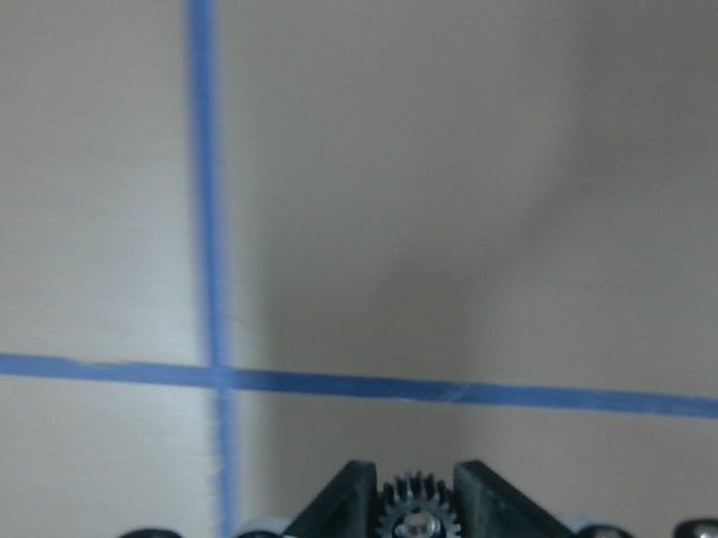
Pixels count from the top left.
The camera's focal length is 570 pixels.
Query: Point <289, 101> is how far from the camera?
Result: 230 mm
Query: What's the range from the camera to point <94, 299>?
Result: 250 mm
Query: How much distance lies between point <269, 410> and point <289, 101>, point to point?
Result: 134 mm
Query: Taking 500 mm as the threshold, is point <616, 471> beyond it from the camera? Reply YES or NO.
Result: NO
